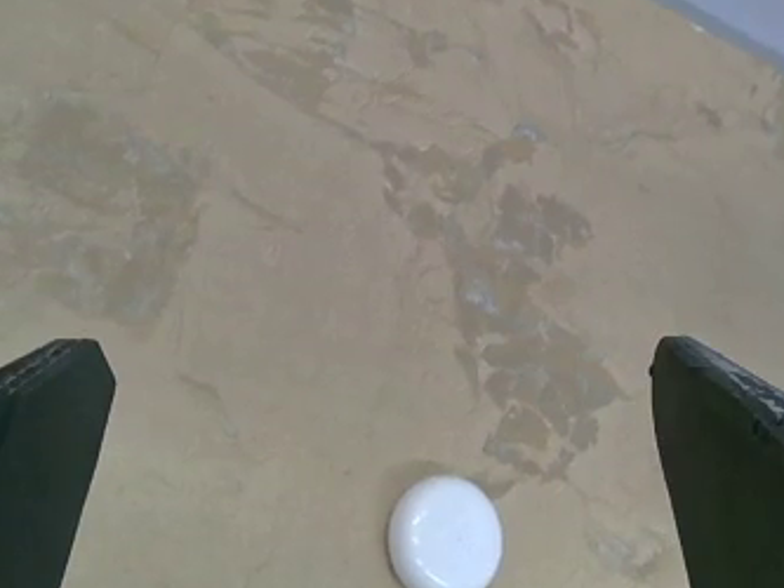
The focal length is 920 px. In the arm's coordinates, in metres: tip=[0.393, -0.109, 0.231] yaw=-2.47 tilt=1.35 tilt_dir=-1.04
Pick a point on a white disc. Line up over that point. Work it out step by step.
White disc: at (443, 525)
Going straight down, the gripper lands at: (69, 523)
Error right in the image ≈ 0.138 m
Error up in the image ≈ 0.007 m
Image right, in the arm's axes = (cos(yaw), sin(yaw)) = (cos(-2.47), sin(-2.47)) = (-0.783, -0.622)
Image up, in the arm's axes = (-sin(yaw), cos(yaw)) = (0.622, -0.783)
Move = error right × image right + error up × image up = 0.138 × (-0.783, -0.622) + 0.007 × (0.622, -0.783) = (-0.104, -0.091) m
Goal = tip + move = (0.393, -0.109) + (-0.104, -0.091) = (0.289, -0.200) m
Distance to move = √((-0.104)² + (-0.091)²) = 0.138 m
Already lined up (within 0.02 m)? 0.138 ≥ 0.02, so no
